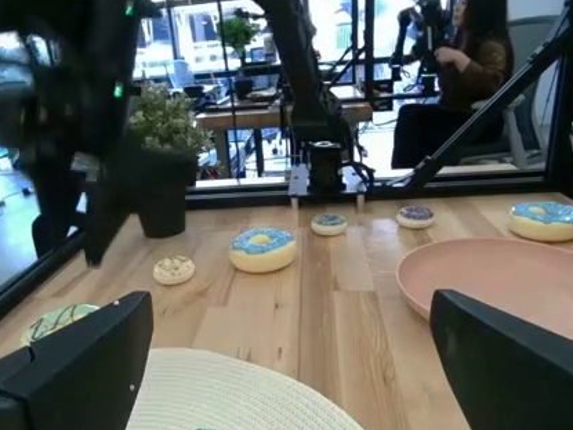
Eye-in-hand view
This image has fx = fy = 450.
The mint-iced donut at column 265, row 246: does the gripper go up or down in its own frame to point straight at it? down
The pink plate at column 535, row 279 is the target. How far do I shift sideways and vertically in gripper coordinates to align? right 0.266 m; down 0.135 m
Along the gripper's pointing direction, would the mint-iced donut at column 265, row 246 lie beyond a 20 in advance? no
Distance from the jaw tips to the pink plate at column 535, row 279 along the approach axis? 0.303 m
